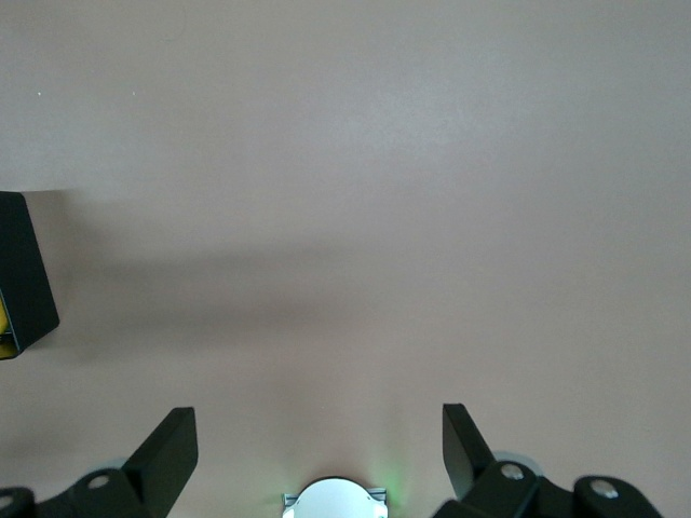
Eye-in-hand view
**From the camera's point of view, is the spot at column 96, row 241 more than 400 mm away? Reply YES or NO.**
YES

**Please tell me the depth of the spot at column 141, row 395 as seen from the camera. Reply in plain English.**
The camera is separated from the spot at column 141, row 395 by 708 mm.

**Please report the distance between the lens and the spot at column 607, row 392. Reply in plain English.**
The spot at column 607, row 392 appears at a camera distance of 703 mm.

